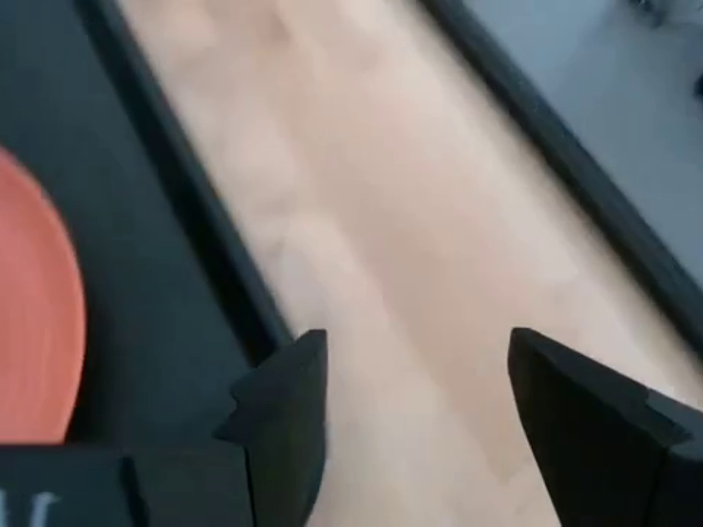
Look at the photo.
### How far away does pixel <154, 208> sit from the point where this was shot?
24.9cm

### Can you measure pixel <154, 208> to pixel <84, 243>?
3.7cm

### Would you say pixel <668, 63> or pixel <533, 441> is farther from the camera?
pixel <668, 63>

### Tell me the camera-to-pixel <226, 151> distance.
27.6cm

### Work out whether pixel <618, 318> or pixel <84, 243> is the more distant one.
pixel <618, 318>

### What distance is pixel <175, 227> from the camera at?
24.7cm

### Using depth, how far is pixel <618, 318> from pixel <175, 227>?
26.1cm

